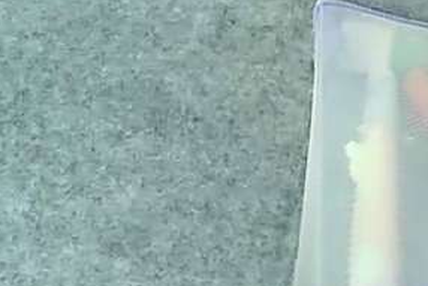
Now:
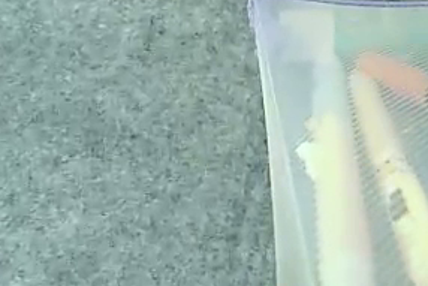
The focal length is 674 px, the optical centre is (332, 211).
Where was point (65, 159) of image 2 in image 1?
[128, 134]
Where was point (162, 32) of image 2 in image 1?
[234, 21]
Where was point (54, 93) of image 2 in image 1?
[124, 70]
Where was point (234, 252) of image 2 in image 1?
[282, 240]
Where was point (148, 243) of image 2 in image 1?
[200, 223]
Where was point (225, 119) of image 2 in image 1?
[286, 111]
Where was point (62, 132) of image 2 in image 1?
[128, 108]
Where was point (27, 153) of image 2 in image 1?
[93, 125]
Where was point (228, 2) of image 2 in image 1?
out of view
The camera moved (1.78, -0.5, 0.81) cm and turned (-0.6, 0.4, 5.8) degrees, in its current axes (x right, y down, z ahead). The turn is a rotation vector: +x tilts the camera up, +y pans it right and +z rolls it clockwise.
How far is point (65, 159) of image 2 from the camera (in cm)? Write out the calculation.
Same point in image 1: (128, 134)
Lens distortion: small
Corrected for the turn = (128, 134) rotated by (0.6, -0.4, -5.8) degrees = (116, 148)
Shift in x = 116 - 65 = 51 px
Pixels from centre = 116 - 332 = -216 px
Depth = (focal length × move right - pixels from centre × move ahead) / shift = (674 × 1.78 - (-216) × 0.81) / 51 = (1199.72 - (-174.96)) / 51 = 1374.68 / 51 = 27.0 cm
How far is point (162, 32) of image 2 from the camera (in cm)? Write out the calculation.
Same point in image 1: (234, 21)
Lens distortion: small
Corrected for the turn = (234, 21) rotated by (0.6, -0.4, -5.8) degrees = (210, 24)
Shift in x = 210 - 162 = 48 px
Pixels from centre = 210 - 332 = -122 px
Depth = (focal length × move right - pixels from centre × move ahead) / shift = (674 × 1.78 - (-122) × 0.81) / 48 = (1199.72 - (-98.82)) / 48 = 1298.54 / 48 = 27.1 cm
